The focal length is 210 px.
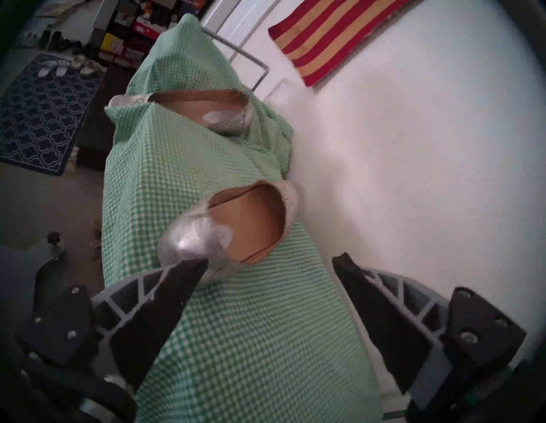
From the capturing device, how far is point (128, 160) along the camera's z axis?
26.1 centimetres

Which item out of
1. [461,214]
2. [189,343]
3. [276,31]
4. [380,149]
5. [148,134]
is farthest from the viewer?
[276,31]

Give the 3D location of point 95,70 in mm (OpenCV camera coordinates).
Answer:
(-1521, -1197, 1430)

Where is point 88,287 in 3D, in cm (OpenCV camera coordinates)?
(-81.3, 36.1, 79.0)

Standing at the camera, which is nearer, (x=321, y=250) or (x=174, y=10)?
(x=321, y=250)

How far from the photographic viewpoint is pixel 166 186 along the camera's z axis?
0.724 ft

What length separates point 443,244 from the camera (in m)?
0.280

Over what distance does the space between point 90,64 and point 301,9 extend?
1947 millimetres

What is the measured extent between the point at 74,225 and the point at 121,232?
42.07 inches

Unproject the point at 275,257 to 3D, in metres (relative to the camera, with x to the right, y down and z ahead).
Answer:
(0.007, 0.067, 0.279)

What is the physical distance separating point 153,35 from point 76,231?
1.737 meters

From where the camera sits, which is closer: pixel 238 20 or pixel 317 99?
pixel 317 99

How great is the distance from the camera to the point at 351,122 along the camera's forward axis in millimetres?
424

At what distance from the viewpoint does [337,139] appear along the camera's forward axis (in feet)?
1.450

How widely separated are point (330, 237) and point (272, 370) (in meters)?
0.290

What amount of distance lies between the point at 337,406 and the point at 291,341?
0.100 metres

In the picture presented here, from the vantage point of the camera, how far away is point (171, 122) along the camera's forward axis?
10.78 inches

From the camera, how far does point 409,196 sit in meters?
0.326

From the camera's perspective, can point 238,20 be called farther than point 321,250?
Yes

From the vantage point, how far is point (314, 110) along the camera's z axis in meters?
0.499

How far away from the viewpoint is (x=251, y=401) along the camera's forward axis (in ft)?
0.462

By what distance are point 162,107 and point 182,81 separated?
0.402 ft

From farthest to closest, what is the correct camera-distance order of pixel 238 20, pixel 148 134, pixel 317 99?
pixel 238 20 > pixel 317 99 > pixel 148 134
